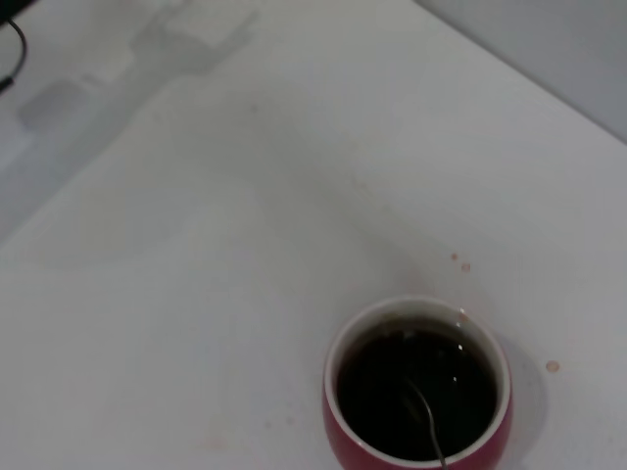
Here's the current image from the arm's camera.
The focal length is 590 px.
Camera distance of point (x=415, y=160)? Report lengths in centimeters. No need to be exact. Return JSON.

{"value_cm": 42}

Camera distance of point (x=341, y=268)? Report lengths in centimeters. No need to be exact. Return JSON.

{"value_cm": 38}

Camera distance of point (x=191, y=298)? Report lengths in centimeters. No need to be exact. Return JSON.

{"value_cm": 39}

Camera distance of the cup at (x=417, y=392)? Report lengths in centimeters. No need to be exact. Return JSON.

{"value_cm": 30}

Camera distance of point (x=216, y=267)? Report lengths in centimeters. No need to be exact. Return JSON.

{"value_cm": 40}

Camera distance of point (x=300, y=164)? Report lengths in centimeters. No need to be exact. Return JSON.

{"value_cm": 43}

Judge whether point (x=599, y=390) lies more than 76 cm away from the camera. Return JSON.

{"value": false}

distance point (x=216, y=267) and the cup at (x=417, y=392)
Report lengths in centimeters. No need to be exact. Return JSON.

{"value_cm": 16}

